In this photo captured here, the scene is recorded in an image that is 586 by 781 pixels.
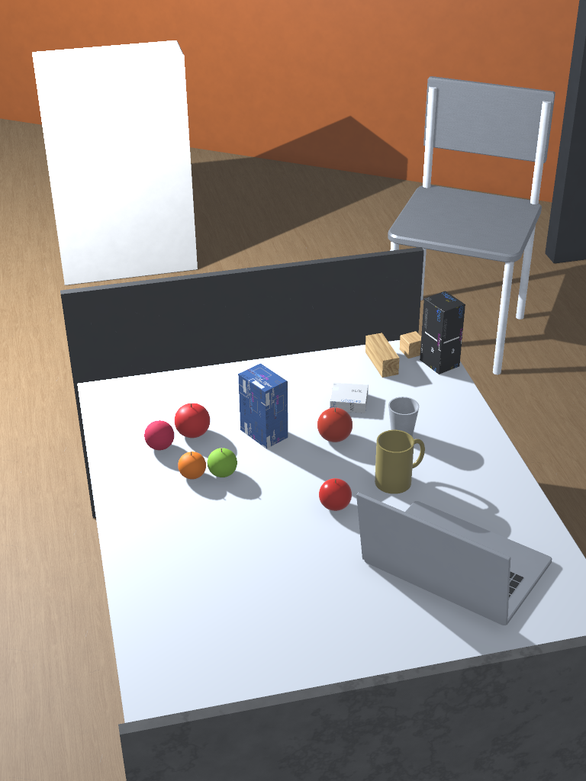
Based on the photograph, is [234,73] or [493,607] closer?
[493,607]

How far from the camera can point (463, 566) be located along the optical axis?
207.9 centimetres

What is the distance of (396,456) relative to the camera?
2378 millimetres

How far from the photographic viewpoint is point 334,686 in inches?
71.39

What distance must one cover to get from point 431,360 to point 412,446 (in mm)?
469

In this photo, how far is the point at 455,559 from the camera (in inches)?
81.90

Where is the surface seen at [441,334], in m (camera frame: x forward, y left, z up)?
(2.735, -0.354, 0.134)

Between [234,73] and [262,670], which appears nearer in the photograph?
[262,670]

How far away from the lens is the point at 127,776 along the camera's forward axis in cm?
180.0

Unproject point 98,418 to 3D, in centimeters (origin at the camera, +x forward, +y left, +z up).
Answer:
(266.4, 45.2, -6.5)

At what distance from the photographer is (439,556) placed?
6.897 ft

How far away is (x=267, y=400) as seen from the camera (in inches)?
98.13

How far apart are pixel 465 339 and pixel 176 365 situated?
53.70 inches

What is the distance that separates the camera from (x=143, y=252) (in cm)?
438.9

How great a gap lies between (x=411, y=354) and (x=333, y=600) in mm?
859

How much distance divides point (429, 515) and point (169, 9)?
346.7 cm

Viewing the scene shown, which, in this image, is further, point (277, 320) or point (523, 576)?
point (277, 320)
